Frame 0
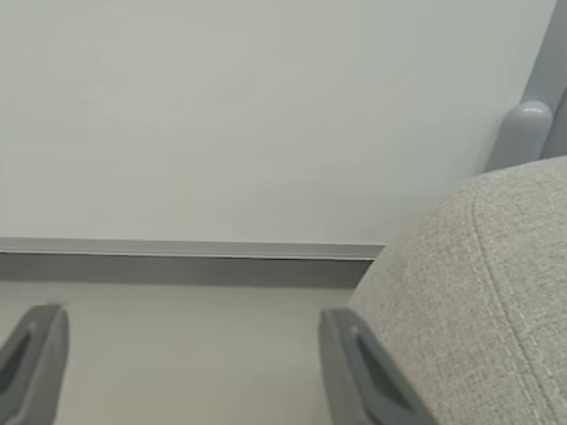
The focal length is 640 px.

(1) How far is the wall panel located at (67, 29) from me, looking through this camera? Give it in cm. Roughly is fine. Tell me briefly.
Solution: Roughly 49 centimeters from the viewpoint.
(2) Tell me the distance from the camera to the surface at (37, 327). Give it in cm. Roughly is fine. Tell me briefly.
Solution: It's 9 centimeters away.
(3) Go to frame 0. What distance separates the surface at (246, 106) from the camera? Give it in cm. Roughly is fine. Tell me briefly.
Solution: Around 55 centimeters.
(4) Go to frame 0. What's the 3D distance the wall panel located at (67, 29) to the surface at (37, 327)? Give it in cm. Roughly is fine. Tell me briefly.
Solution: They're about 45 centimeters apart.
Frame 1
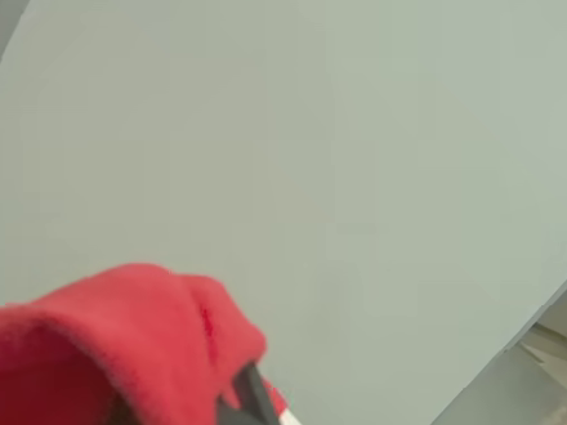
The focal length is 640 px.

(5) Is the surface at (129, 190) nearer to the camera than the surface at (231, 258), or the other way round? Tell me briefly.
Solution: I'd say the surface at (129, 190).
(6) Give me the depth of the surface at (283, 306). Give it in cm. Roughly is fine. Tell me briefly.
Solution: About 82 centimeters from the camera.
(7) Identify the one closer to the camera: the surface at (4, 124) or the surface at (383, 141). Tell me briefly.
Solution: Going with the surface at (4, 124).
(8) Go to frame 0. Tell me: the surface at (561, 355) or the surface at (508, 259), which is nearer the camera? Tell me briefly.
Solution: Pretty sure it's the surface at (561, 355).
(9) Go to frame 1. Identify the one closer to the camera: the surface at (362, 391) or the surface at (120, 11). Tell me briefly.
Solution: Going with the surface at (120, 11).
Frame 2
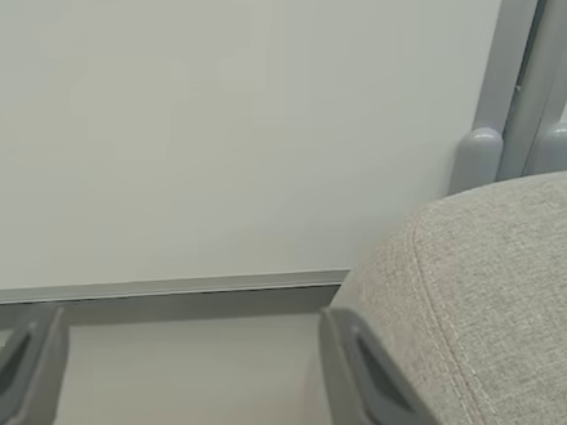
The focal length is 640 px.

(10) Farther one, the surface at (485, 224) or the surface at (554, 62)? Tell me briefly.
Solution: The surface at (554, 62), it's more distant.
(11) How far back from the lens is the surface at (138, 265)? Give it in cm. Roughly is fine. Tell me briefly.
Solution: 66 centimeters from the camera.
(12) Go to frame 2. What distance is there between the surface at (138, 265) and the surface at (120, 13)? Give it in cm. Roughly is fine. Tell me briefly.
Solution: About 26 centimeters.
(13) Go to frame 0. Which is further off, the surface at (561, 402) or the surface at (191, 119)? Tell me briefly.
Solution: The surface at (191, 119) is further away.
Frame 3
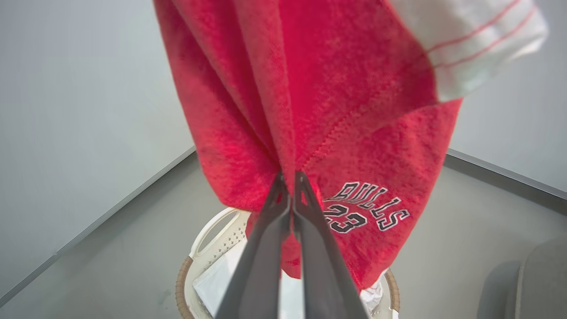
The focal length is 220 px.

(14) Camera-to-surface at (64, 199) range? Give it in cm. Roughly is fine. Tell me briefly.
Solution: Approximately 42 centimeters.
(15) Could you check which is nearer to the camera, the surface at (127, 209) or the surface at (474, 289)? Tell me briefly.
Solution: The surface at (474, 289).
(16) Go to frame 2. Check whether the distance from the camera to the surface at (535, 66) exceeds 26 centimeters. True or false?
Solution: True.
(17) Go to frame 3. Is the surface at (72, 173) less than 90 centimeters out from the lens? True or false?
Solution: True.
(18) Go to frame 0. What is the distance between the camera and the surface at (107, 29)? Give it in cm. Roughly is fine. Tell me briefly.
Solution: I'd estimate 50 centimeters.
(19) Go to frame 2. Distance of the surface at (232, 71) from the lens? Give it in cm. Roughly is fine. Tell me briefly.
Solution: Estimated at 56 centimeters.
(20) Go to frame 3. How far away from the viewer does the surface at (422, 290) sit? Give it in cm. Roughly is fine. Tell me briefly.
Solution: Close to 42 centimeters.
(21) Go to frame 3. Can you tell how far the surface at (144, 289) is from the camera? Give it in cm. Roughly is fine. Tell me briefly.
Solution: Roughly 45 centimeters.
